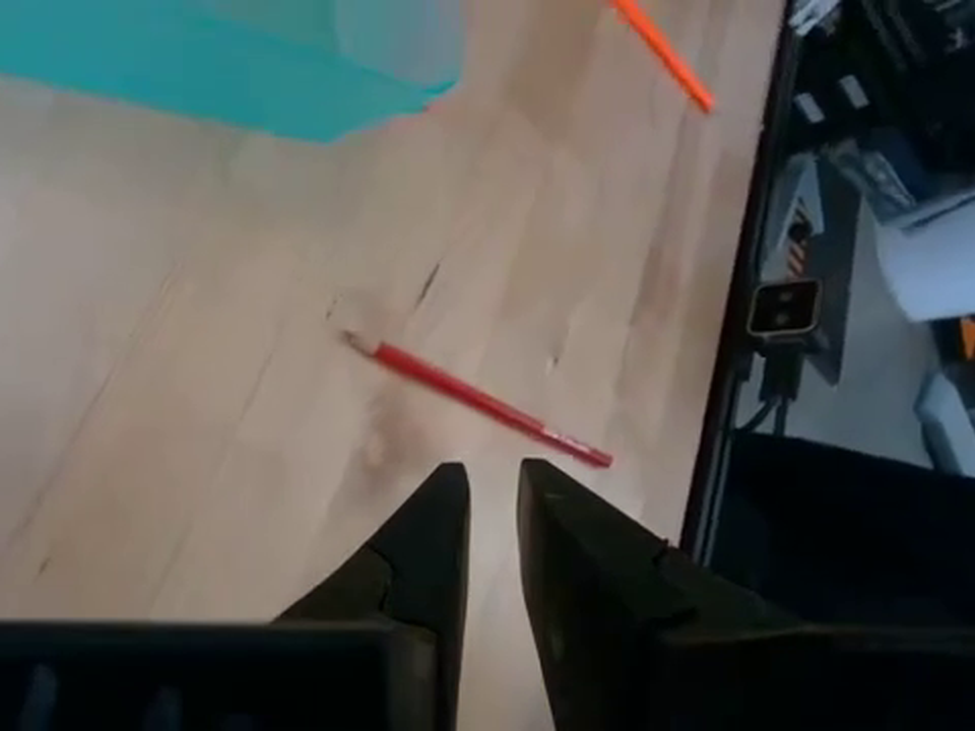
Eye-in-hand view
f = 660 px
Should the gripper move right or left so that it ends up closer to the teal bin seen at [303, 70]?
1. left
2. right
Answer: 1
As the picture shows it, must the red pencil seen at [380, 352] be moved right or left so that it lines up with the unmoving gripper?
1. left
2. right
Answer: 2
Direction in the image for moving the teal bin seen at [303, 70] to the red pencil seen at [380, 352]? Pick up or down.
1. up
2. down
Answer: 2
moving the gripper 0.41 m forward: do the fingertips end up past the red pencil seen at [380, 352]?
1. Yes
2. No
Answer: 1
